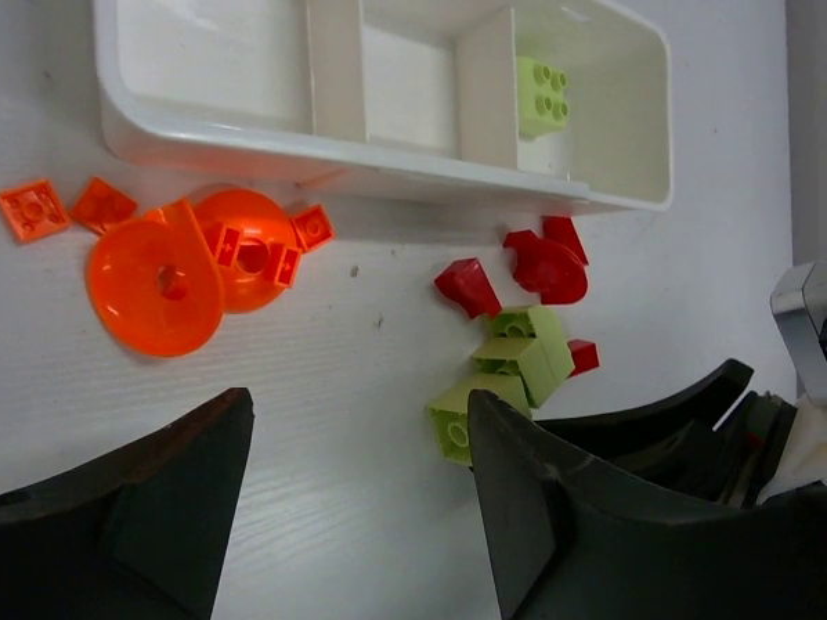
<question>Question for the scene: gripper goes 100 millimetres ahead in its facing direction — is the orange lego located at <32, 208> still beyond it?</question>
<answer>no</answer>
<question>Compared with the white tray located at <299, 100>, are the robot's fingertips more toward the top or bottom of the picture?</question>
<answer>The robot's fingertips are closer to the bottom edge than the white tray located at <299, 100>.</answer>
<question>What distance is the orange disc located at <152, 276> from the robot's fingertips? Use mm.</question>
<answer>It's 93 millimetres.</answer>
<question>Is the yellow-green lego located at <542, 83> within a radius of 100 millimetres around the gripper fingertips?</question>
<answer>no</answer>
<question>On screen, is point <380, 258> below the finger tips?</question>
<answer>No.</answer>
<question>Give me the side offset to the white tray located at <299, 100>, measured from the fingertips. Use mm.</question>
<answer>Roughly 30 millimetres to the left.</answer>
